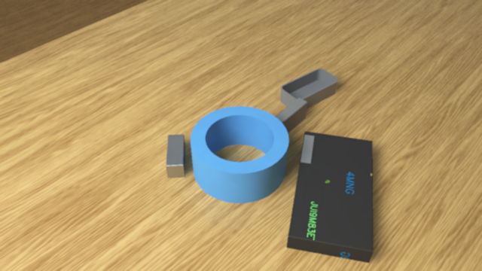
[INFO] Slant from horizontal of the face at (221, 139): 90 degrees
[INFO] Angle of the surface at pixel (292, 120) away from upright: 1 degree
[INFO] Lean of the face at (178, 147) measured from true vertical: 90 degrees
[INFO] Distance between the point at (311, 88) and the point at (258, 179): 8.7in
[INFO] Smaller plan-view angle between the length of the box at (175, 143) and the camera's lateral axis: 86 degrees
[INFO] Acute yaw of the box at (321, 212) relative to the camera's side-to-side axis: 78 degrees
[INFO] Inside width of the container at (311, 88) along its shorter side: 1.4in
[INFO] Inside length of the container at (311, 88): 3.0in
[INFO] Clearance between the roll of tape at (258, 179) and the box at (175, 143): 0.4in
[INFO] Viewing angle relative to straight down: 47 degrees
